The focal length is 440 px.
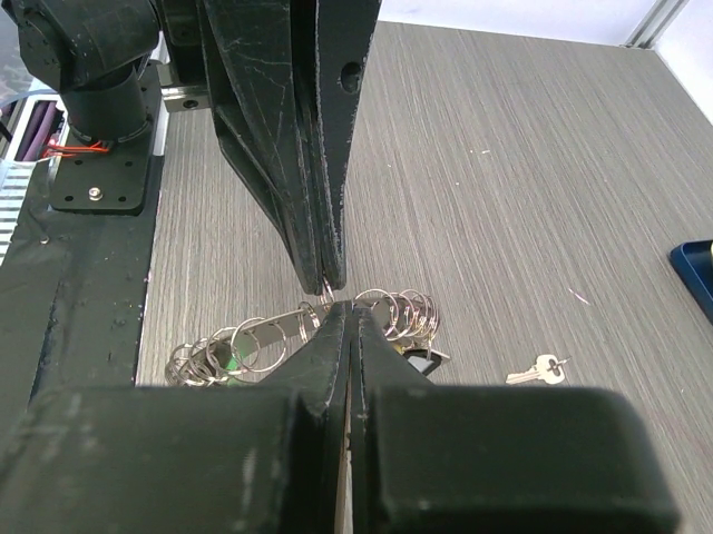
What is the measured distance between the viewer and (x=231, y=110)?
161 millimetres

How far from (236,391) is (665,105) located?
748mm

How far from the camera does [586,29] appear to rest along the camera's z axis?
0.707 m

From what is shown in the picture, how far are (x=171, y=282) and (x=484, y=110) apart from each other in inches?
15.68

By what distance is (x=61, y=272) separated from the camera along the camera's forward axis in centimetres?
32.2

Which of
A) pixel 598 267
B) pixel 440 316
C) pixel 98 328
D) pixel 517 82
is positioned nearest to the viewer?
pixel 98 328

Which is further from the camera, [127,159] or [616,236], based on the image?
[616,236]

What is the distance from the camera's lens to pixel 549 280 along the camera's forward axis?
0.402m

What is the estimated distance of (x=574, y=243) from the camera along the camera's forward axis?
432mm

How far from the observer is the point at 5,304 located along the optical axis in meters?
0.303

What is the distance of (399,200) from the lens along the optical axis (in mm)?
420

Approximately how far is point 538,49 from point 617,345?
0.444 m

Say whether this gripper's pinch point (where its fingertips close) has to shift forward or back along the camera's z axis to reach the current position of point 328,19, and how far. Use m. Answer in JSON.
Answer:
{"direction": "back", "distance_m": 0.030}

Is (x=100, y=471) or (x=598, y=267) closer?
(x=100, y=471)

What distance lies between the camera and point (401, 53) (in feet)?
1.799

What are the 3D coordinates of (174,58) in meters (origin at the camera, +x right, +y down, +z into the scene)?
(-0.068, -0.077, 0.160)

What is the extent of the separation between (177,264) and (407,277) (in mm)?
188

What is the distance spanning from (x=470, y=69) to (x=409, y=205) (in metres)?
0.256

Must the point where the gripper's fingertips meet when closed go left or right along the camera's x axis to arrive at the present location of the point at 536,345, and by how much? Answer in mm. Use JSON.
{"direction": "right", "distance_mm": 152}

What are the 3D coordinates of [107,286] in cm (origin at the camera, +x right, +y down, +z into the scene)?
(-18.8, 1.5, 32.4)

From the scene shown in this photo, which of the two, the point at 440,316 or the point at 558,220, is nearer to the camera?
the point at 440,316

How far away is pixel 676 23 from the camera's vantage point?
67.7 cm

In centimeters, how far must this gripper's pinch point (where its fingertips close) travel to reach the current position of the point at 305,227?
3.6

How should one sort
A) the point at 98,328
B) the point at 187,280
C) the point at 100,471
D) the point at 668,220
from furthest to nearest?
the point at 668,220
the point at 187,280
the point at 98,328
the point at 100,471

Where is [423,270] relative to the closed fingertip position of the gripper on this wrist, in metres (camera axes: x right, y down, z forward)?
(0.060, -0.014, 0.233)

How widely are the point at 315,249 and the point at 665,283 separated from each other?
1.362 ft

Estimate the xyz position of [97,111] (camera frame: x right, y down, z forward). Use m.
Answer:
(-0.211, -0.125, 0.350)
